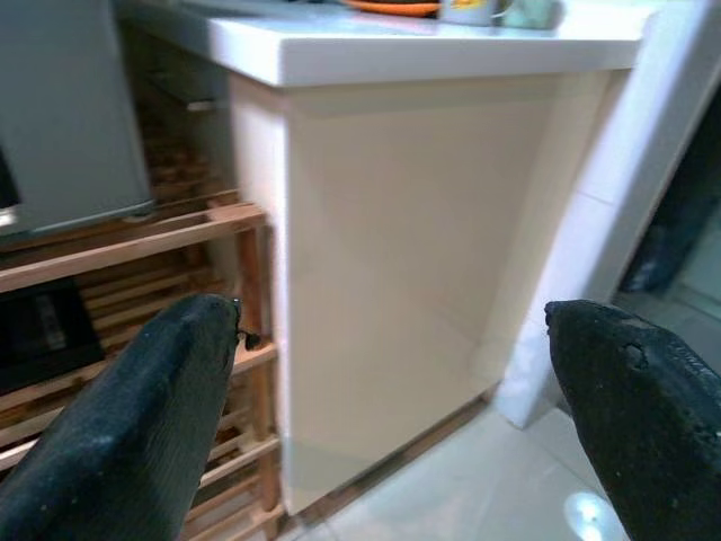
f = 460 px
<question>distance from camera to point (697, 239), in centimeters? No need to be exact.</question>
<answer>Roughly 99 centimeters.</answer>
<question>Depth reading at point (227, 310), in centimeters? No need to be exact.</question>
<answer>Maybe 9 centimeters.</answer>
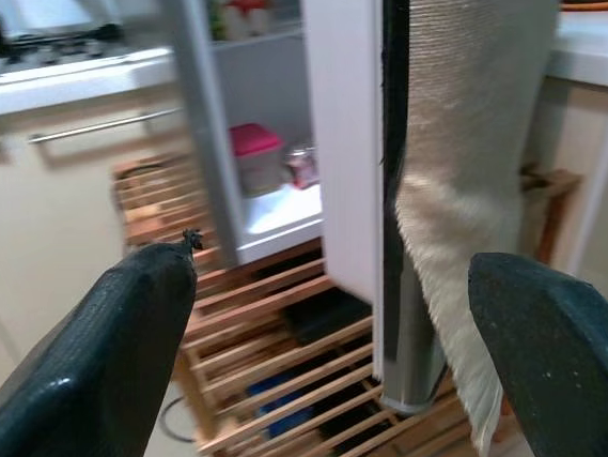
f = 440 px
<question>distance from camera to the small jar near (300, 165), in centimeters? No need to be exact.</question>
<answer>Roughly 55 centimeters.</answer>
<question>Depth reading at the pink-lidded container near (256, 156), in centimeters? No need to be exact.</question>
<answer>Maybe 52 centimeters.</answer>
